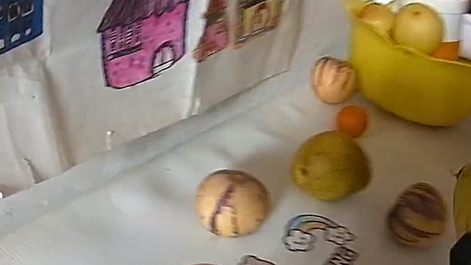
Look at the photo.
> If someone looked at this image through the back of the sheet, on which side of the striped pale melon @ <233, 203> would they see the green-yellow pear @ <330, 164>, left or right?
left
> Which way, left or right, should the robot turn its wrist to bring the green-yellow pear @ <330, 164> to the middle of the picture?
right
